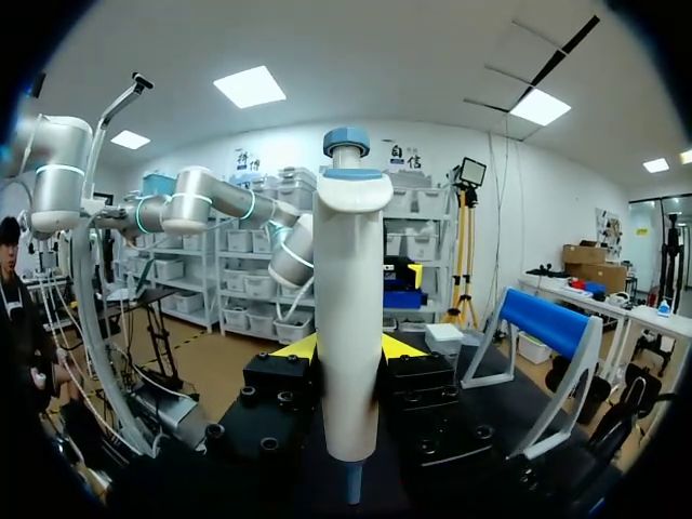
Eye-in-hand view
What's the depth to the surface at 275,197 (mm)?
2123 mm
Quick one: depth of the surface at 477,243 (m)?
2.381 m
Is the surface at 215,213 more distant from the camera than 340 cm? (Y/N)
N
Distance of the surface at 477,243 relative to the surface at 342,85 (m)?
2.270 m
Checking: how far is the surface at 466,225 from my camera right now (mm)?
2305 mm
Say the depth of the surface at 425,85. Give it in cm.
168.7 cm
